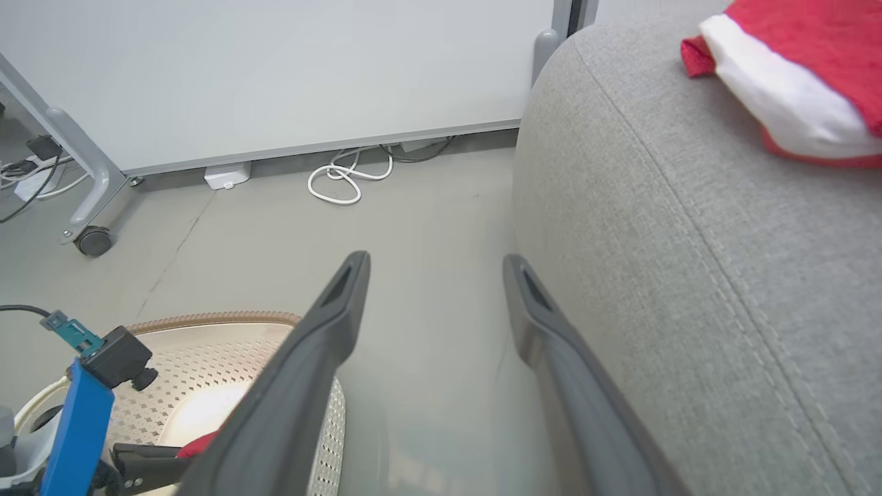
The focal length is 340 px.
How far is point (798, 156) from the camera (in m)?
0.134
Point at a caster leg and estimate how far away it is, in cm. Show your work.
Position in the image: (89, 238)
Edge pixels: (82, 253), (107, 228)
Apparent span = √((107 − 82)² + (253 − 228)²) = 35 px
Real span ≈ 6.6 cm
Distance from the camera = focal length × real span ÷ apparent span = 340 × 6.6 ÷ 35 = 64.1 cm
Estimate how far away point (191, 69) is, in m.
0.582
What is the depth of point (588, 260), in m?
0.205
